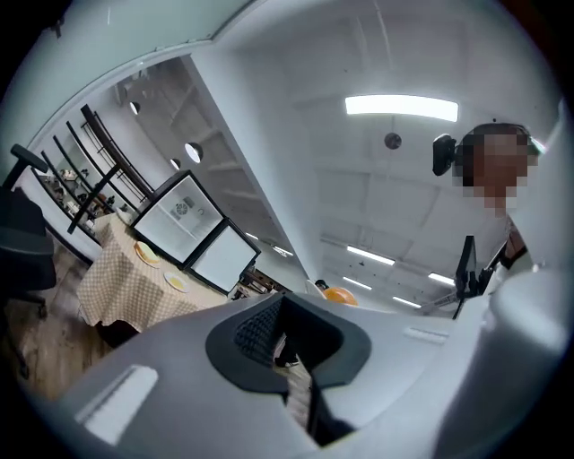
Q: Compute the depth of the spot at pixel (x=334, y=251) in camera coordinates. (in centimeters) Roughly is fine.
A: 510 cm.
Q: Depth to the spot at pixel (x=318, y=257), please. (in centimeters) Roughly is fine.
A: 543 cm.
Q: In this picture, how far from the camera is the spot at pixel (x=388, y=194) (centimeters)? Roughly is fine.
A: 247 cm.
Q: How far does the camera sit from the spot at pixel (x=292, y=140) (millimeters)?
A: 2369 mm.
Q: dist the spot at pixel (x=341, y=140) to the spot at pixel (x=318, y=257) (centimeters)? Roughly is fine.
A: 434 cm.
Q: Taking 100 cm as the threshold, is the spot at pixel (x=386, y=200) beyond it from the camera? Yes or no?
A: Yes.
